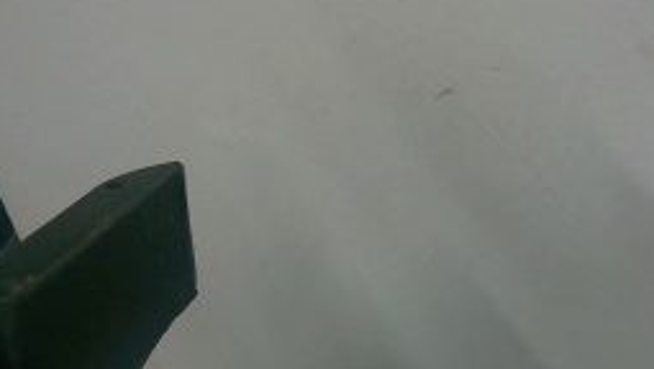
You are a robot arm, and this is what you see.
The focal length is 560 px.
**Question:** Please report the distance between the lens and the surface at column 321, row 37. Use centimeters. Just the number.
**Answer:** 19.0

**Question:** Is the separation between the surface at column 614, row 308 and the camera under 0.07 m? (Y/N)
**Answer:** N

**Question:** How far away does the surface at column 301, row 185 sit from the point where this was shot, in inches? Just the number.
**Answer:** 6.7

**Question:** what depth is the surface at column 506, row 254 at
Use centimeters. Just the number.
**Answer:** 15.6

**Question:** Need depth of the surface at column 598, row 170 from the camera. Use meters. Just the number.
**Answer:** 0.162

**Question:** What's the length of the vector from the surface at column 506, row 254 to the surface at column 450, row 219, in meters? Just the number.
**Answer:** 0.019

